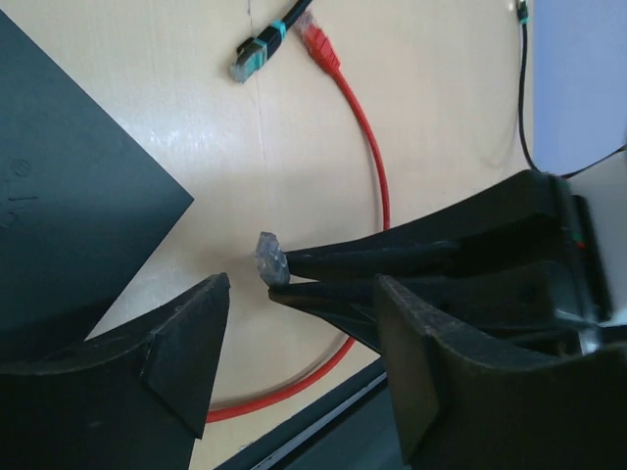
What's the z-distance of the teal-banded plug @ (x=257, y=54) from the camera?
A) 20.9cm B) 35.6cm
Answer: A
I need to know which is nearer the camera, point (x=104, y=80) or point (x=461, y=450).
A) point (x=461, y=450) B) point (x=104, y=80)
Answer: A
For the log: distance between point (x=193, y=209) and the teal-banded plug @ (x=257, y=54)?
A) 14.4cm B) 9.2cm
Answer: B
If you stretched a string from point (x=343, y=159) straight to point (x=243, y=329), how long would it be?
A) 8.2cm B) 25.4cm C) 14.4cm
Answer: C
Say whether point (x=243, y=329) sits closer to the lens than point (x=39, y=290) does.
A) Yes B) No
Answer: B
Please report the distance between the lens and point (x=250, y=397).
A) 23.4cm B) 45.5cm
Answer: A
Length of the straight line joining point (x=104, y=80) and point (x=250, y=397)?
A) 18.7cm B) 13.3cm
Answer: A
How far does the camera sit from point (x=343, y=159)?
A) 28.9cm B) 16.9cm
Answer: A
